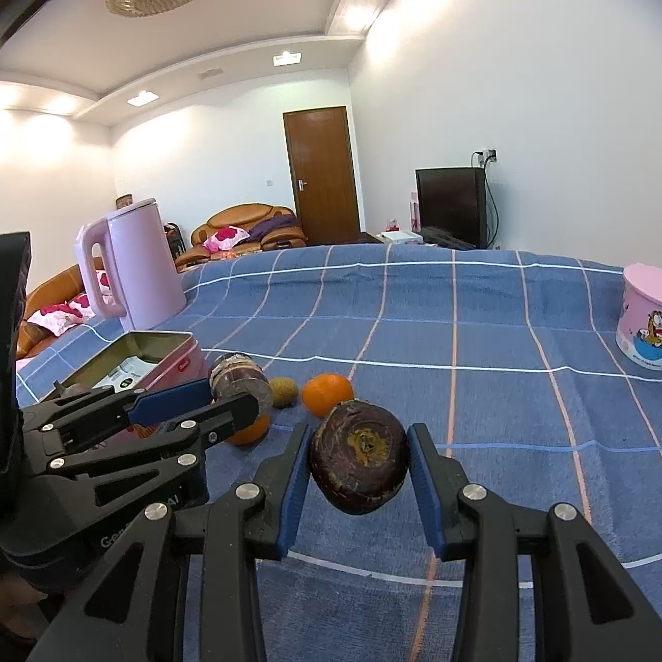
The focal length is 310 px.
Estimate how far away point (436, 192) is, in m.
1.70
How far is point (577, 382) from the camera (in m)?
0.22
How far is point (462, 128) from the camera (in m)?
1.45
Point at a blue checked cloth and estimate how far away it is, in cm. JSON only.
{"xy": [507, 408], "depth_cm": 21.2}
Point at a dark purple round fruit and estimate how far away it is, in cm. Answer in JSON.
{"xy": [359, 461], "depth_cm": 9.9}
